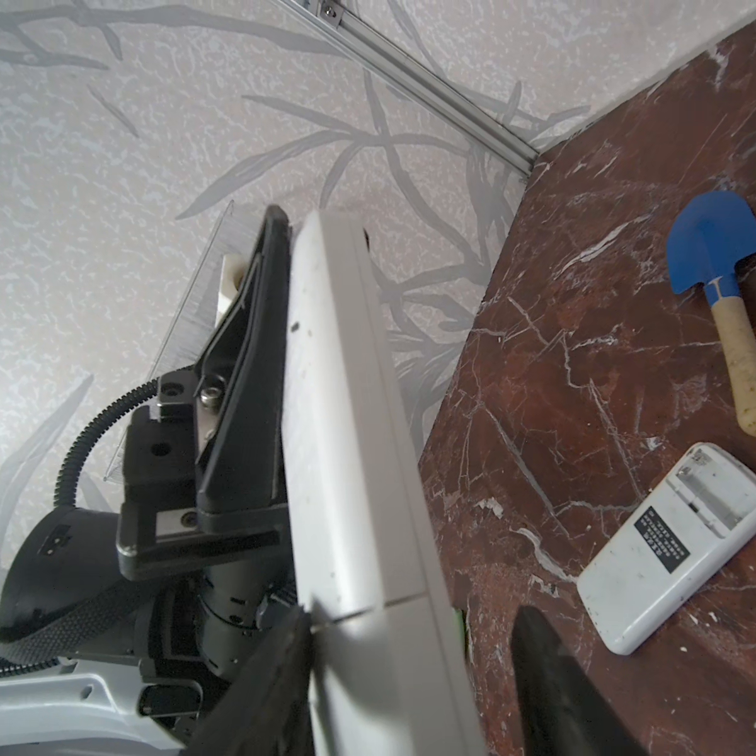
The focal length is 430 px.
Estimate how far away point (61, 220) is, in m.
0.563
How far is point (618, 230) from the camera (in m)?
0.435
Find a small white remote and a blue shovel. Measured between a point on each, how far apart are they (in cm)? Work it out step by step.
Small white remote: at (709, 505), depth ≈ 24.8 cm
Blue shovel: at (718, 237), depth ≈ 31.6 cm
Difference across the image ≈ 17.6 cm
Depth difference = 31.6 - 24.8 = 6.8 cm
Total distance = √(difference across the image² + depth difference²) = √(17.6² + 6.8²) = 18.9 cm
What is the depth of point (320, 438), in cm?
9.1
